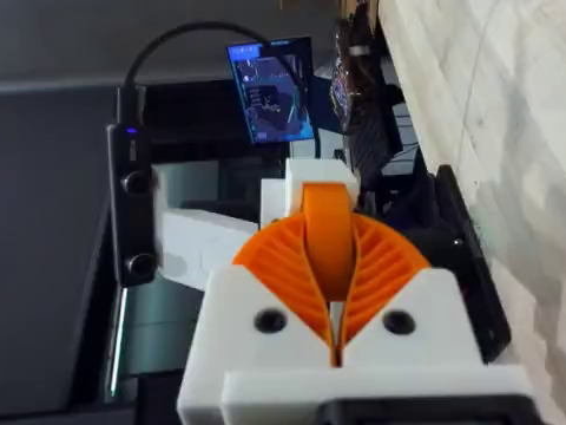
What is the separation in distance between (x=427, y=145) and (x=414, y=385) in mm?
489

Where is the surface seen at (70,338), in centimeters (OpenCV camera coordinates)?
(-104.2, 62.0, 224.3)

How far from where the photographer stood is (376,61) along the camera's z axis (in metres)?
0.79

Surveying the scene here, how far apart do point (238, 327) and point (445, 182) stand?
14.98 inches

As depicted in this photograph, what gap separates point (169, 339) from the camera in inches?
153.11

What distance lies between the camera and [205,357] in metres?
0.11

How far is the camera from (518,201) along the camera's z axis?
0.32 meters

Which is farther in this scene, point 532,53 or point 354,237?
point 532,53

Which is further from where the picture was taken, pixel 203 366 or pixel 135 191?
pixel 135 191

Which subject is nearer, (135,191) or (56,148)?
(135,191)

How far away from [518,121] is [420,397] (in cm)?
28.0

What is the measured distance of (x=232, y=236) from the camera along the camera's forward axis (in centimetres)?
30.5

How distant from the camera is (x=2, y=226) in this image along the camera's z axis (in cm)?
258.6

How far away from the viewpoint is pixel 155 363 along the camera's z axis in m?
3.79

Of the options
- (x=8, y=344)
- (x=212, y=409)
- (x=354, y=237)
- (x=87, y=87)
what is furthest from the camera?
(x=87, y=87)

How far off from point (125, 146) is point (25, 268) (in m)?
2.49

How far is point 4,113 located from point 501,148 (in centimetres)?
343.0

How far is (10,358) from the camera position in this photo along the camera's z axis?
7.201 ft

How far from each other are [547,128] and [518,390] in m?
0.24

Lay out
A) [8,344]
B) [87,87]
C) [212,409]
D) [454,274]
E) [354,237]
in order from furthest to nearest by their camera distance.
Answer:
1. [87,87]
2. [8,344]
3. [454,274]
4. [354,237]
5. [212,409]

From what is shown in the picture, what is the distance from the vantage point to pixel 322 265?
15.4 centimetres

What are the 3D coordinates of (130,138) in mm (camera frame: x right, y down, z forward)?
(-108, -53, 320)

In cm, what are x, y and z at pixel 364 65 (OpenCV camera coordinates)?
(15.5, -27.7, 79.7)
